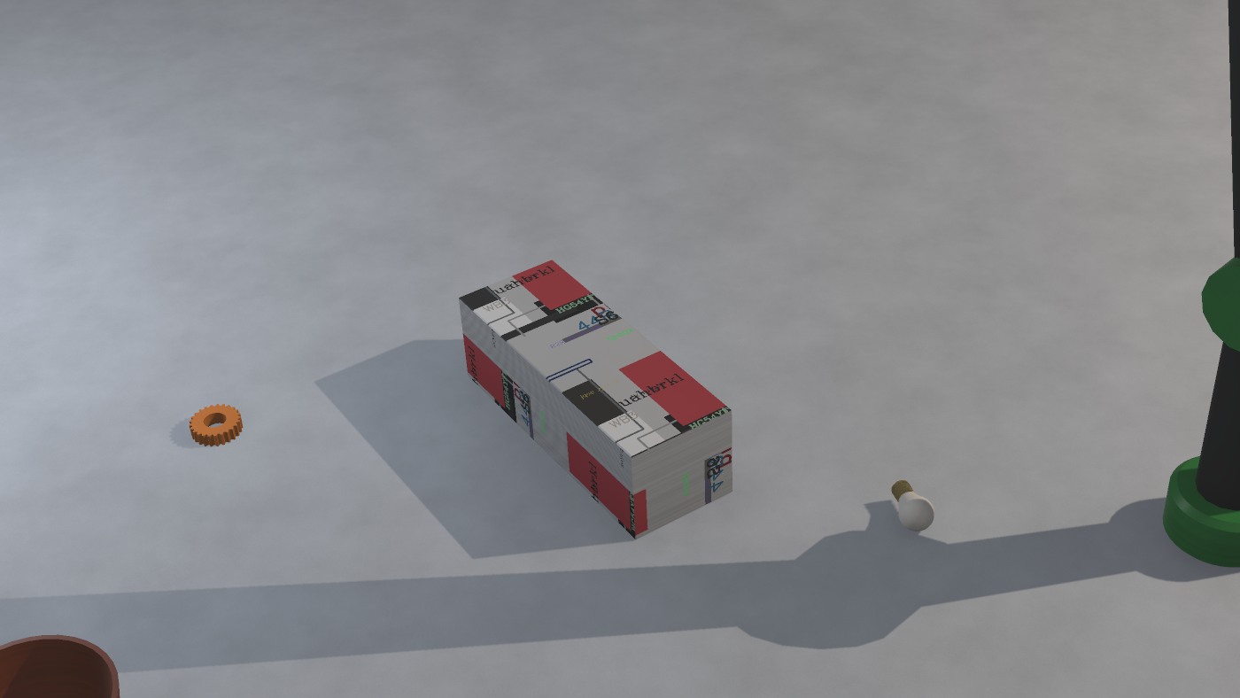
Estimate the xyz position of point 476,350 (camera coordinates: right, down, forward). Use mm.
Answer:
(-96, 1, 1190)

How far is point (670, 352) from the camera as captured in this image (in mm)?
1233

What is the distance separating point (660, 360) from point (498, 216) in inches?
12.26

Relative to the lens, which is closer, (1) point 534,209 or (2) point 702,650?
(2) point 702,650

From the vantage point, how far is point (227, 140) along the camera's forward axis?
4.901 ft

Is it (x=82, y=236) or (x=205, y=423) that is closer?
(x=205, y=423)

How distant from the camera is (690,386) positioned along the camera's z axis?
3.587 feet

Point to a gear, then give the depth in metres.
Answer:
(217, 432), 1.170 metres

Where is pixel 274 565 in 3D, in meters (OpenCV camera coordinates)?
(-0.209, 0.131, 1.080)

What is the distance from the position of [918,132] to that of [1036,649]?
0.57 m

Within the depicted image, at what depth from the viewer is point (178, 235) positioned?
1380 millimetres

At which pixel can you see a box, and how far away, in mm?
(598, 398), 1088 mm

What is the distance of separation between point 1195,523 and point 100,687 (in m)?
0.62

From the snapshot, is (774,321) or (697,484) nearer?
(697,484)

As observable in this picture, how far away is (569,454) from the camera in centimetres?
112.0

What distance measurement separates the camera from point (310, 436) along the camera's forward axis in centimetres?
117.7

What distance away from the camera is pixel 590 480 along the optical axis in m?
1.11

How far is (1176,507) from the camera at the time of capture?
1.04 metres

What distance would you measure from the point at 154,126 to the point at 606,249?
44.1cm
